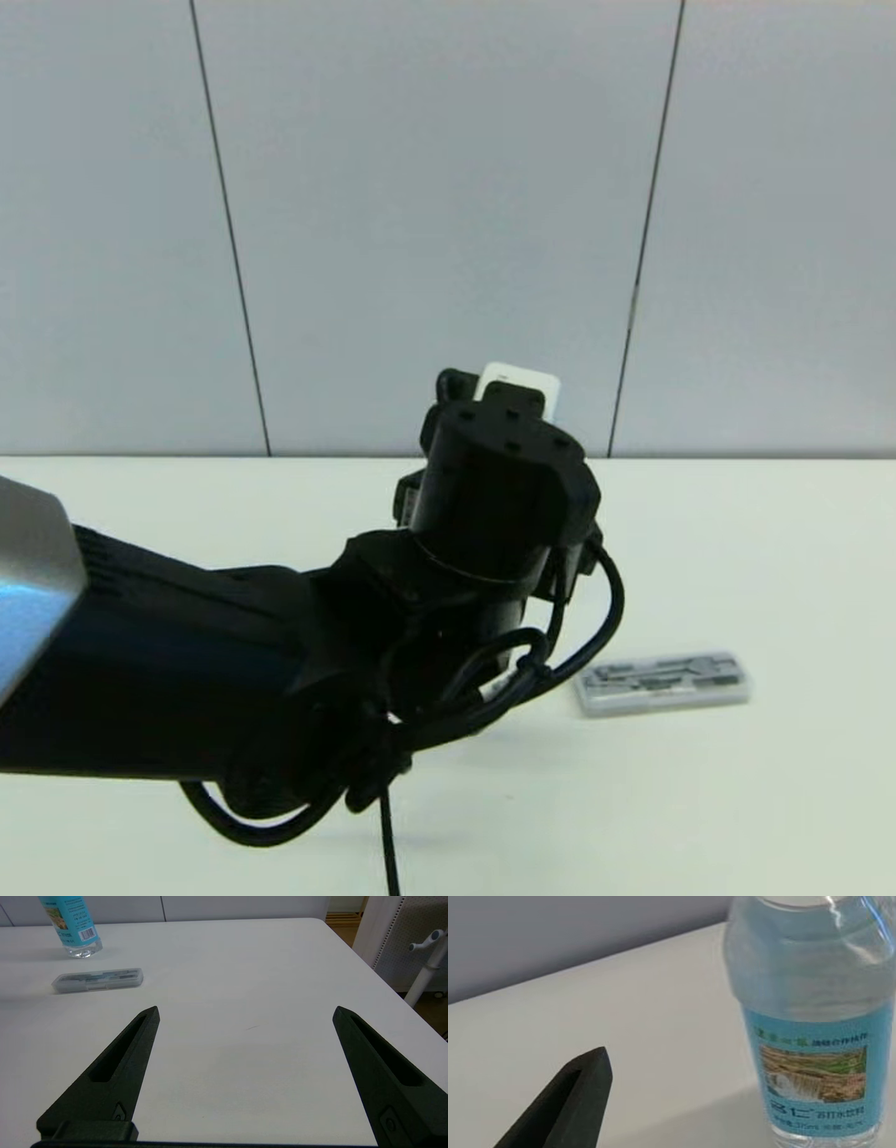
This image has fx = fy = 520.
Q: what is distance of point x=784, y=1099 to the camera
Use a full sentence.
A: Measured from the camera, point x=784, y=1099 is 207mm away.
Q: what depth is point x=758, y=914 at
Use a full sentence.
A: The image puts point x=758, y=914 at a depth of 165mm.
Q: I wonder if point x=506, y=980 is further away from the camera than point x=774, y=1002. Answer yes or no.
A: yes
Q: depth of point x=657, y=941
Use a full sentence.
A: Seen from the camera, point x=657, y=941 lies at a depth of 401mm.
